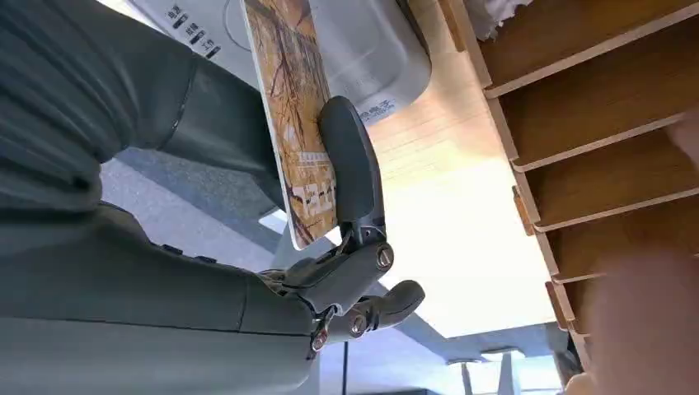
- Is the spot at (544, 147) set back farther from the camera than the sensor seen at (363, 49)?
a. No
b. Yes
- a
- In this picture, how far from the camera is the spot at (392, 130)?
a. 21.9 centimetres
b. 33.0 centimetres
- a
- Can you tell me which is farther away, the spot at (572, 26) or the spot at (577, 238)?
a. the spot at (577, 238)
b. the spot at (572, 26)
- a
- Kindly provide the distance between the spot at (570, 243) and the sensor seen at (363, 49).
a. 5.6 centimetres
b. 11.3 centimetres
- b
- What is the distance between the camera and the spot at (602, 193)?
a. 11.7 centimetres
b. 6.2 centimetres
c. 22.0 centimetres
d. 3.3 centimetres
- a
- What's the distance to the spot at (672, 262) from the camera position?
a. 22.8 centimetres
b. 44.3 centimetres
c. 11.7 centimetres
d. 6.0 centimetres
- c
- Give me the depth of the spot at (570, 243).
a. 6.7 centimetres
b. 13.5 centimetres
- b
